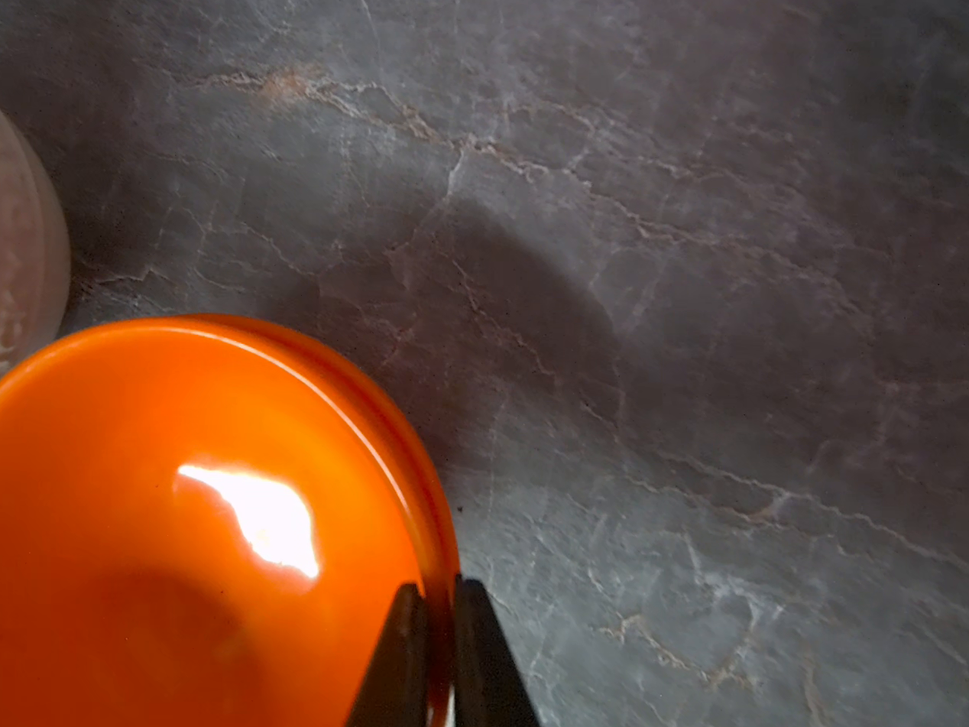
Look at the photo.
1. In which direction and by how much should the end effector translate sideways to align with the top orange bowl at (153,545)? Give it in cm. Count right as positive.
-6.6
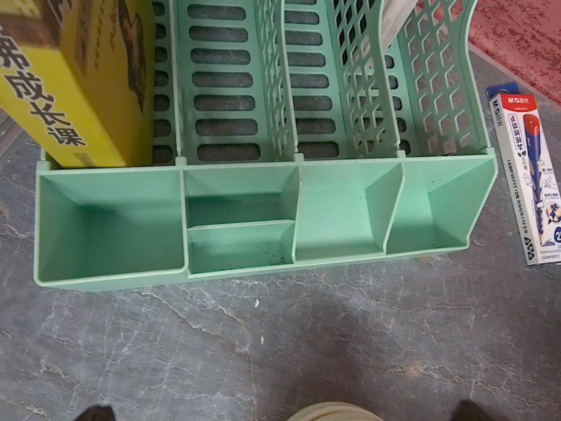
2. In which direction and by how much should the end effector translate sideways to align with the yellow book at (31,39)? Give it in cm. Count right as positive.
-8.5
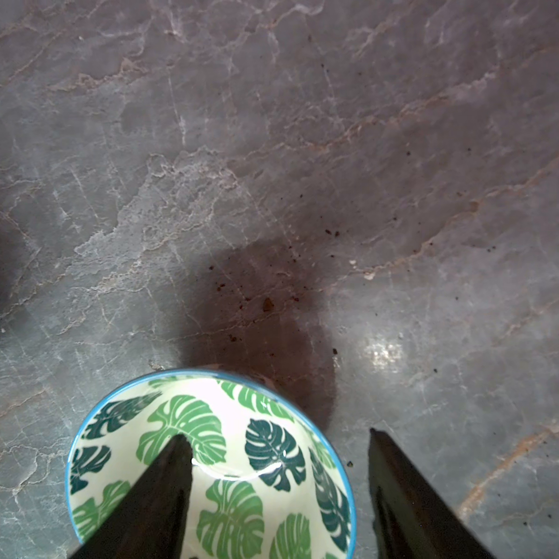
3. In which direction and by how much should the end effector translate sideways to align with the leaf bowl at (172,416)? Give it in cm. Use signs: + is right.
-5.5
